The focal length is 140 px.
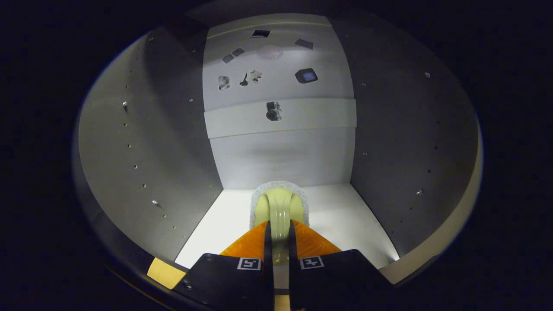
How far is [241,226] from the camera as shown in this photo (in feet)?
0.766

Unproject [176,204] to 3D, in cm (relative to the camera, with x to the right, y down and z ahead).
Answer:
(-17.8, 8.5, 18.3)

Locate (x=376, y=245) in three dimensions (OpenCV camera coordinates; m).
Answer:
(0.158, 0.157, 0.148)

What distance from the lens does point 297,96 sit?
27.5cm

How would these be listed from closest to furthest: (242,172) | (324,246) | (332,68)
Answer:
(324,246), (332,68), (242,172)

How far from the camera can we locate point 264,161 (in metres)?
0.334

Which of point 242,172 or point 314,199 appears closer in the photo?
point 314,199

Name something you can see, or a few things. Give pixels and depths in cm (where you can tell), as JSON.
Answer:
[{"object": "back panel", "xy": [281, 116], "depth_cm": 29.1}, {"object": "cabinet floor", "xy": [337, 220], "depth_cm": 22.7}, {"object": "white cabinet", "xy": [142, 142]}]

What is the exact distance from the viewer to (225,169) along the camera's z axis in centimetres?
34.8

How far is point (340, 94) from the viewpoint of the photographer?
265 mm

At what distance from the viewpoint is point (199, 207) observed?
9.91 inches

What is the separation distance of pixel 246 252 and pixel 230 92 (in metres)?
0.336

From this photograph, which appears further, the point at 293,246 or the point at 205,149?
the point at 205,149

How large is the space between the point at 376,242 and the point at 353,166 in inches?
8.65

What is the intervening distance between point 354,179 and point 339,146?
0.331 ft

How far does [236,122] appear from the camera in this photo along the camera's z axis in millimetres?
300

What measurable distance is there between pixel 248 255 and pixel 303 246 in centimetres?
4.0

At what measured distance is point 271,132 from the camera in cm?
30.6
